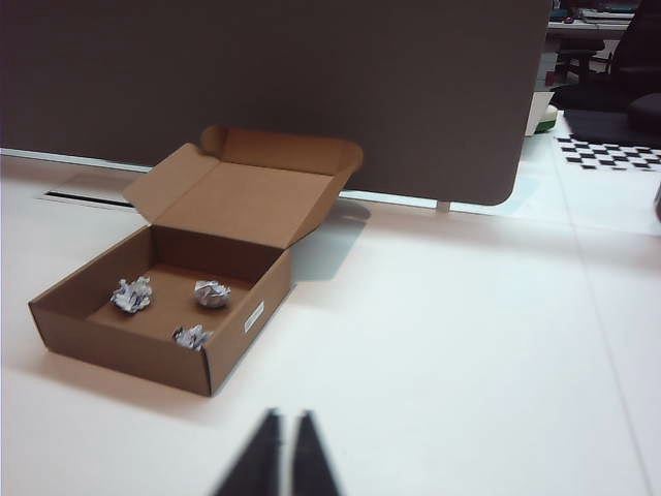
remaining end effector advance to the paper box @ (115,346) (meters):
0.271
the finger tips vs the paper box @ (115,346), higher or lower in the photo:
lower
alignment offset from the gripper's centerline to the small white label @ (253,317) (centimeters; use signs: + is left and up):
[8.6, -24.5]
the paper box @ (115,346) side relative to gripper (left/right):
left
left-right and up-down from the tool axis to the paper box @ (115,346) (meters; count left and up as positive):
[0.210, -0.238]
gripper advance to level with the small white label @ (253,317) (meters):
0.323
